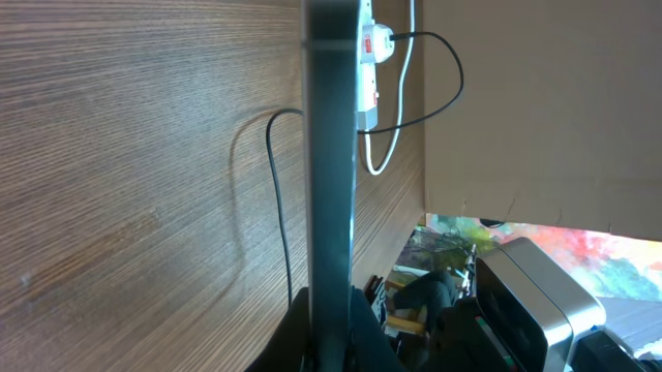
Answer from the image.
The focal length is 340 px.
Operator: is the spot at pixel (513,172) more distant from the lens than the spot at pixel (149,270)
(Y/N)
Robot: Y
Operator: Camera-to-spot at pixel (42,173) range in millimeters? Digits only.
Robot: 189
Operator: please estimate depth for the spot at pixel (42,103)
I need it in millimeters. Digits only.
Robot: 186
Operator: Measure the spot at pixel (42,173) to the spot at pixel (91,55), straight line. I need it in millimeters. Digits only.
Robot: 77
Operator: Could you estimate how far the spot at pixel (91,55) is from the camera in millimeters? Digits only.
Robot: 205
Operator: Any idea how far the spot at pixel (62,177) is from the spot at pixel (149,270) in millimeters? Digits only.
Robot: 91
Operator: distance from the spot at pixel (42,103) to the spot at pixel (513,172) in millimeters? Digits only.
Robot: 890
